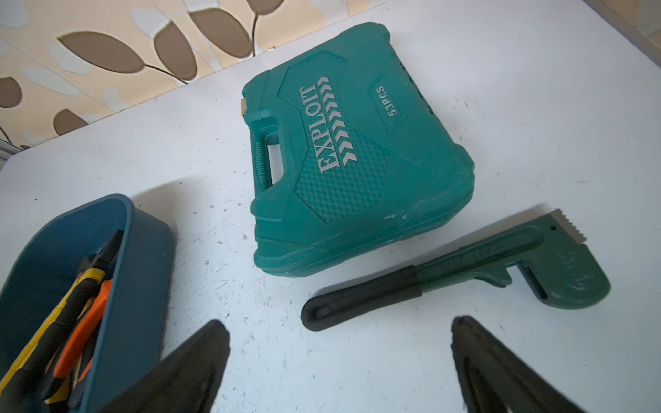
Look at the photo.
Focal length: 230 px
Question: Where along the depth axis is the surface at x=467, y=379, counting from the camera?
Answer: 0.079m

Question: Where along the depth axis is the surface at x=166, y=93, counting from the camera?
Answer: 0.472m

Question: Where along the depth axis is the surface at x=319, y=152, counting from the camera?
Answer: 0.223m

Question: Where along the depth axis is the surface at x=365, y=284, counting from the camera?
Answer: 0.200m

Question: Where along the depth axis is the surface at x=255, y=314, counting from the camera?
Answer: 0.230m

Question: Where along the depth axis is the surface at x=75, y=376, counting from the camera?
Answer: 0.237m

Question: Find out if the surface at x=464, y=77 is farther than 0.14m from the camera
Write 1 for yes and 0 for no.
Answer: 1

